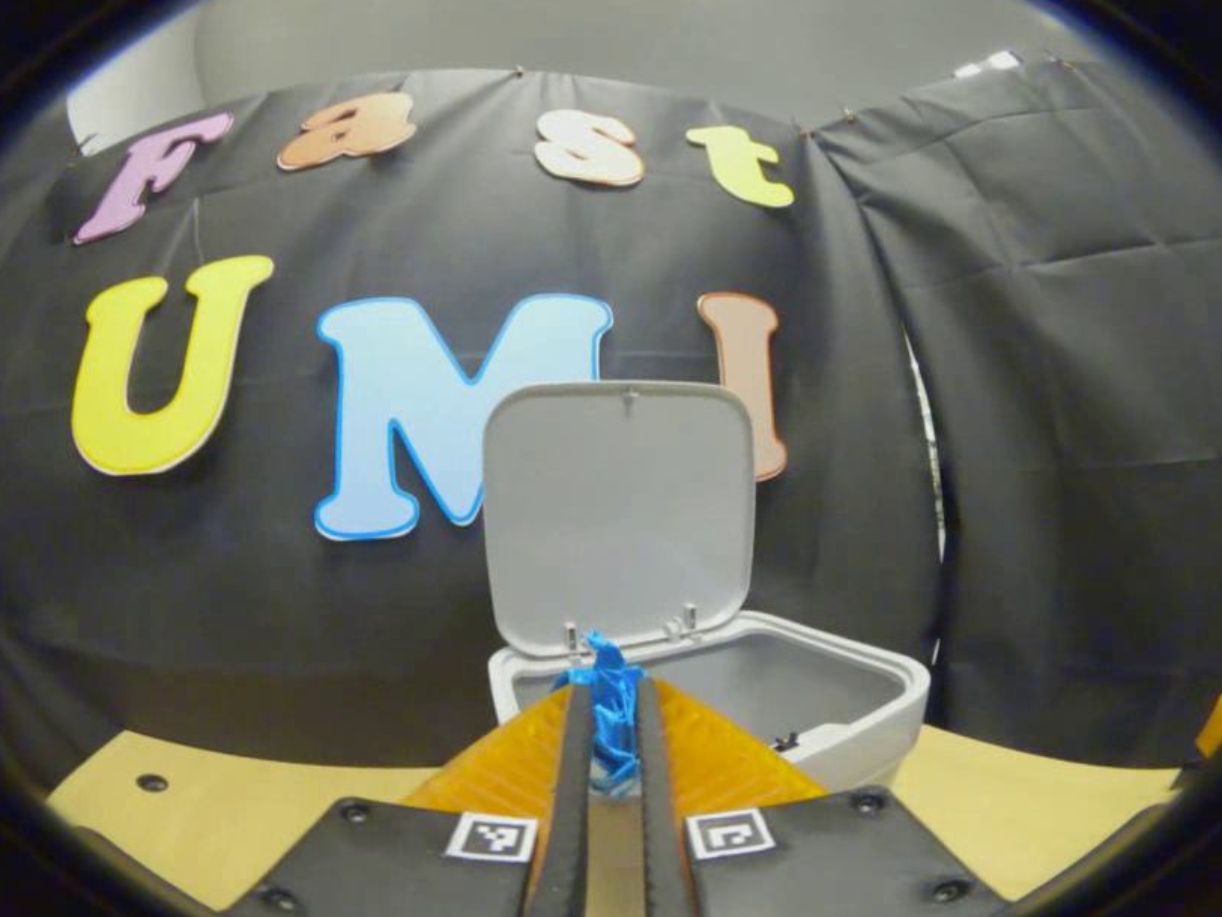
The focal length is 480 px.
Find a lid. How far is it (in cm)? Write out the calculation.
Pixel: (577, 535)
Edges: (485, 524), (753, 508)
Apparent size = sqrt((753 - 485)**2 + (524 - 508)**2) = 268 px
Actual size ~ 20.5 cm
Depth = focal length * actual size / apparent size = 480 * 20.5 / 268 = 36.7 cm
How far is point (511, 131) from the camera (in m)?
0.604
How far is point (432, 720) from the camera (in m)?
0.519
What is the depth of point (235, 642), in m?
0.431
